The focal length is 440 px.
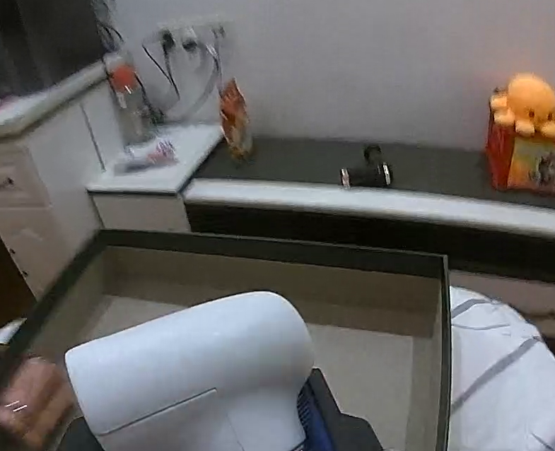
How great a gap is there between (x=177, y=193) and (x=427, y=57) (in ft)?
2.545

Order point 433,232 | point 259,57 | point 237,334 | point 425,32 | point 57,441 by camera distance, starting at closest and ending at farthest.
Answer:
point 237,334 < point 57,441 < point 433,232 < point 425,32 < point 259,57

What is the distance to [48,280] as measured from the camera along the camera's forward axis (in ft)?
4.044

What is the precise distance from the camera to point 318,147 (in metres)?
1.258

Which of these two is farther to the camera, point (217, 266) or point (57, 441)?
point (217, 266)

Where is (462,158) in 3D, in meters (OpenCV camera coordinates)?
(0.529, -0.197, 1.155)

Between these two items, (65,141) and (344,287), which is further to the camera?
(65,141)

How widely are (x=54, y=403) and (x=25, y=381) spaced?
0.080 feet

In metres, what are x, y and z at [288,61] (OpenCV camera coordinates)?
(0.041, -0.474, 1.204)

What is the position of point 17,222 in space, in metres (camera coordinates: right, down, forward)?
(-0.741, -0.024, 1.095)

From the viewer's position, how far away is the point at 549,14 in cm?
90.9

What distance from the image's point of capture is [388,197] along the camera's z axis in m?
1.016

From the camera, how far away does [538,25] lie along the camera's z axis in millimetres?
939

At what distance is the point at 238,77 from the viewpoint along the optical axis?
1.268m

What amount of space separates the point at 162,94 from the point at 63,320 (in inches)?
46.42

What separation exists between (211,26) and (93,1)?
16.21 inches

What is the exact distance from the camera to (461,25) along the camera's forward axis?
1.015m

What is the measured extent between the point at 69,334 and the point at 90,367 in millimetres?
267

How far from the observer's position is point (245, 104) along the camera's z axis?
4.314 ft

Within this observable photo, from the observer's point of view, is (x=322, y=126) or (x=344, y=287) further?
(x=322, y=126)

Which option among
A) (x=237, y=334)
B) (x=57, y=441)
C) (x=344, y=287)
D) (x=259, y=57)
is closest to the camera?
(x=237, y=334)

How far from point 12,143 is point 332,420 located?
109.4 centimetres

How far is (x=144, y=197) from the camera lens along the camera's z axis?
1.125 m
